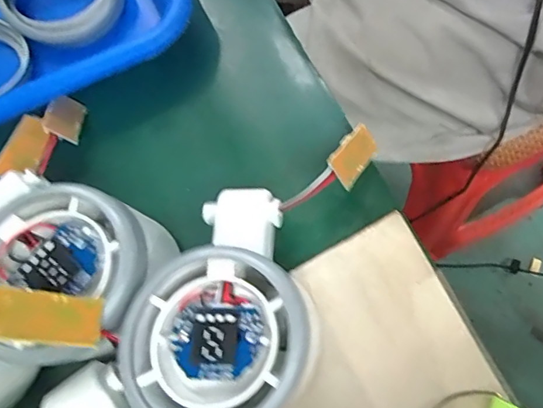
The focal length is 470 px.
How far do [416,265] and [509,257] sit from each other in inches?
30.69

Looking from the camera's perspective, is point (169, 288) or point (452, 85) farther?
point (452, 85)

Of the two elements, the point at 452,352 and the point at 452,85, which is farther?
the point at 452,85

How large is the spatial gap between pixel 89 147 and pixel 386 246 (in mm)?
153

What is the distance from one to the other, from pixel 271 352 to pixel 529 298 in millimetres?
893

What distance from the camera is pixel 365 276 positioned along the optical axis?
20.1 cm

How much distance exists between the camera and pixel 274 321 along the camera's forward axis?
6.15 inches

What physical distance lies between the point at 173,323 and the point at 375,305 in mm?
82

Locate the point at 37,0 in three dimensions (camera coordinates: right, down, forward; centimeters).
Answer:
(-12.7, -11.4, 27.5)

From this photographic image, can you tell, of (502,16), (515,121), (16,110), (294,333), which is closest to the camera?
(294,333)

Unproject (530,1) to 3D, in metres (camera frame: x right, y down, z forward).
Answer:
(0.202, -0.158, 0.325)

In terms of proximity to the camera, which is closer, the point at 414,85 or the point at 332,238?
the point at 332,238

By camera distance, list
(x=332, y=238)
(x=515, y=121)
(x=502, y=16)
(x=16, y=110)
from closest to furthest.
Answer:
1. (x=332, y=238)
2. (x=16, y=110)
3. (x=502, y=16)
4. (x=515, y=121)

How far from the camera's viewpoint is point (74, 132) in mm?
240

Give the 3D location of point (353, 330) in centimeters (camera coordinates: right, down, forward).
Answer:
(3.5, 5.2, 19.8)

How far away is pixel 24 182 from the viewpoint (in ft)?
0.713

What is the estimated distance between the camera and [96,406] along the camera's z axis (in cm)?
17.4

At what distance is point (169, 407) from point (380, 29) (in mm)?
352

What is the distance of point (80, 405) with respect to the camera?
175 mm

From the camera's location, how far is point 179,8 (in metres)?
0.231

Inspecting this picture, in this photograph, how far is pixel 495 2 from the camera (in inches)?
13.37

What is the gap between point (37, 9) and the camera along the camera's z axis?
27.5cm

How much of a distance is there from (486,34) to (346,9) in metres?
0.134
